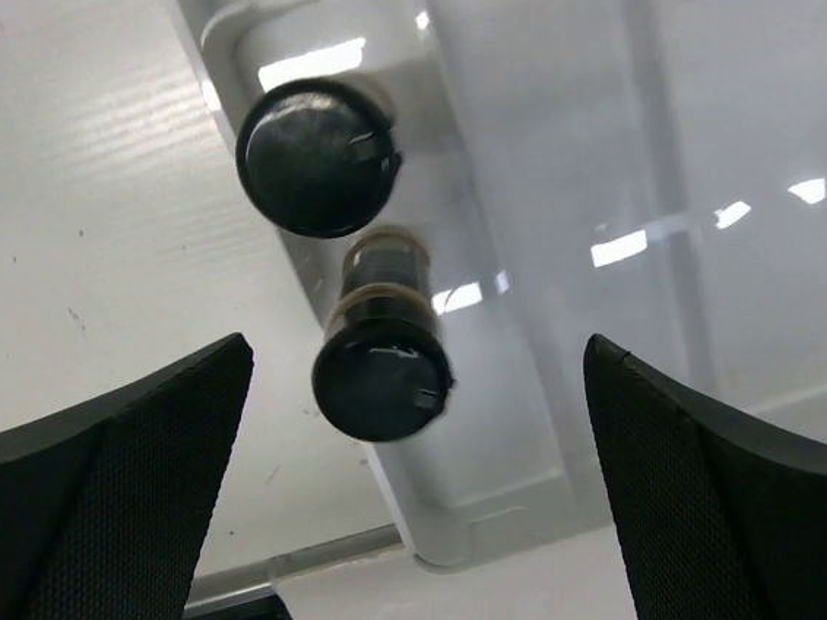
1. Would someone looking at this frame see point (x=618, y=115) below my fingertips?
No.
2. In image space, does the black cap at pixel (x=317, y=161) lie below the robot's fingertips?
No.
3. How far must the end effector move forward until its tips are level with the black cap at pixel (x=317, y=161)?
Approximately 3.0 centimeters.
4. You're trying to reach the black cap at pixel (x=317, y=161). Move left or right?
Should be left.
